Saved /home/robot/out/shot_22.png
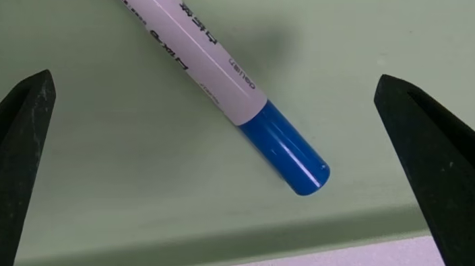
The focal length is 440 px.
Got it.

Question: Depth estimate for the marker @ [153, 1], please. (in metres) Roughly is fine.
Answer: About 0.14 m.

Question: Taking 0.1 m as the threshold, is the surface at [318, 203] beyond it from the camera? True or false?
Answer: true

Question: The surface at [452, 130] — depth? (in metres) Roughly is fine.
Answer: Estimated at 0.10 m.

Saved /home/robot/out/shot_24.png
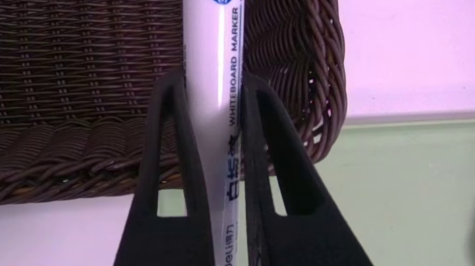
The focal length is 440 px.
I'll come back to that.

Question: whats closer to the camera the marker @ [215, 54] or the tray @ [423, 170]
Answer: The marker is closest.

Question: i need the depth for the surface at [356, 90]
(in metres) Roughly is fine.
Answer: Depth: 0.32 m.

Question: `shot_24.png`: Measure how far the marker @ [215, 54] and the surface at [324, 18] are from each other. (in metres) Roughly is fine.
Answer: Looks like 0.10 m.

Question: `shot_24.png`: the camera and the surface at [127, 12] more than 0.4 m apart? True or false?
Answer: false

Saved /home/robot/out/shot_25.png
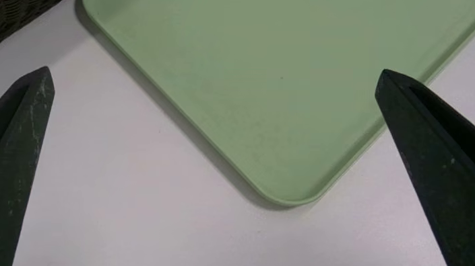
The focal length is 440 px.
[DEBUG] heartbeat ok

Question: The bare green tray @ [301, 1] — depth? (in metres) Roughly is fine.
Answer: The depth is 0.41 m.

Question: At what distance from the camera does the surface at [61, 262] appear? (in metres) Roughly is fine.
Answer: It's about 0.30 m away.

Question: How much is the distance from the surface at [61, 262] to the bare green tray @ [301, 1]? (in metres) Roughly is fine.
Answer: About 0.30 m apart.

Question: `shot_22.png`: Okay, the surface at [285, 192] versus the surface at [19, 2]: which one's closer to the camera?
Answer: Going with the surface at [19, 2].

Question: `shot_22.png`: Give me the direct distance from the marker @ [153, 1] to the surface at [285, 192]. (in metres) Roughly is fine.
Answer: ~0.09 m

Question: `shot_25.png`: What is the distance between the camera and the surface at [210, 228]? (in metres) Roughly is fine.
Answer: It's 0.32 m away.

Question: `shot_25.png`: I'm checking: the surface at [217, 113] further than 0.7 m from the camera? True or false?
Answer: false

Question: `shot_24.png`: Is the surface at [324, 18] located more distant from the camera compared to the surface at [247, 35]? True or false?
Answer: false

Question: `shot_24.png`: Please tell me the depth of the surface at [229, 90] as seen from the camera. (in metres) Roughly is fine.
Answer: I'd estimate 0.13 m.

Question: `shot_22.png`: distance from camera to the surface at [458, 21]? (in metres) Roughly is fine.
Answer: 0.18 m, roughly.

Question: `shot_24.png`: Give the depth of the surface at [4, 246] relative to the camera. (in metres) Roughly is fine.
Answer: Depth: 0.27 m.

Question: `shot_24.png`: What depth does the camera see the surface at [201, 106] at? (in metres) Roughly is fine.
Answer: Close to 0.13 m.

